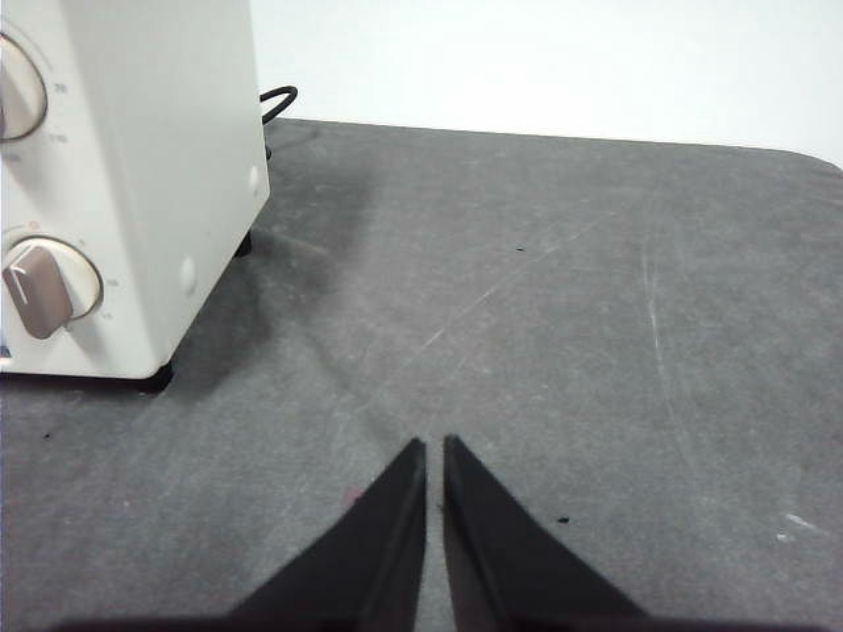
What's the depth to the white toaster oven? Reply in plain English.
The camera's distance to the white toaster oven comes out to 229 millimeters.
